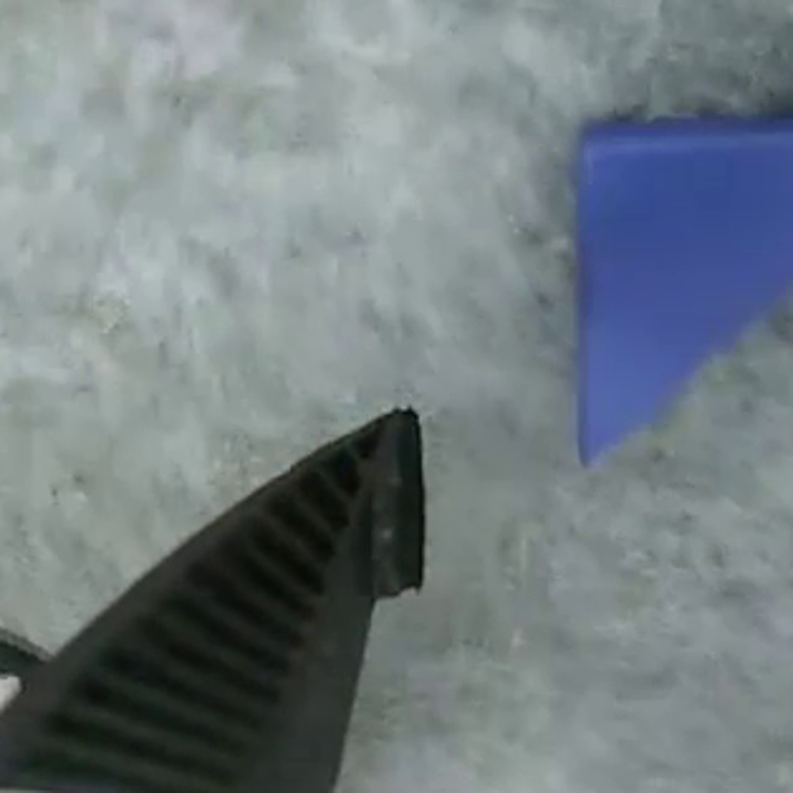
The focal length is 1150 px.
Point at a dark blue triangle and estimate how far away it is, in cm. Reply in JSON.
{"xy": [721, 248], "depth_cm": 14.8}
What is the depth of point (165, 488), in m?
0.175
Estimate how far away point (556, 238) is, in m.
0.158
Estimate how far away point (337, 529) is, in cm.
10.8
